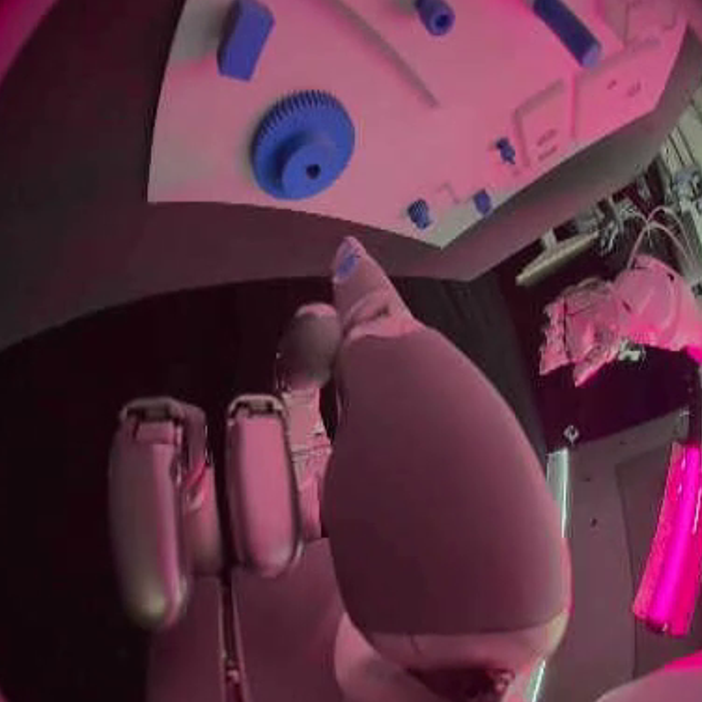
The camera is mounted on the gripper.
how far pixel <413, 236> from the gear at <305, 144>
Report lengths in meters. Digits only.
0.230
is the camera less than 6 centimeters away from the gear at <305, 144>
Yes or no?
no
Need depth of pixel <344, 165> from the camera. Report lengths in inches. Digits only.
5.8
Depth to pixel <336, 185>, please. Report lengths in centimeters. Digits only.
18.7
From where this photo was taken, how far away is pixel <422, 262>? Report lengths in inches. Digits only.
17.6
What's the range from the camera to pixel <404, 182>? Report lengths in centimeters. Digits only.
21.1
